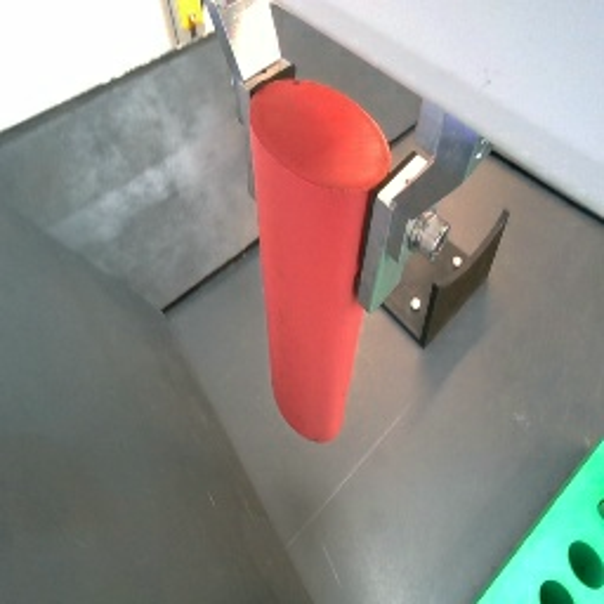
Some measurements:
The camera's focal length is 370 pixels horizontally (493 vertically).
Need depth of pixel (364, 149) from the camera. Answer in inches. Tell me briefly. Pixel (364, 149) lies at roughly 4.9 in from the camera.
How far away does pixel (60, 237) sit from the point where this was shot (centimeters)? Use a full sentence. The estimated depth of pixel (60, 237) from the camera is 40.6 cm.
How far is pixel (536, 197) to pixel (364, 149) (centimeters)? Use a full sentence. The vector from pixel (536, 197) to pixel (364, 149) has a length of 49.3 cm.
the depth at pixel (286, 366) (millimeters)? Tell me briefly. The distance between the lens and pixel (286, 366) is 192 mm.
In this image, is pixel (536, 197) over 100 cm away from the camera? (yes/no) No
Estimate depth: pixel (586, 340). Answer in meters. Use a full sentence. Seen from the camera, pixel (586, 340) lies at a depth of 0.387 m.
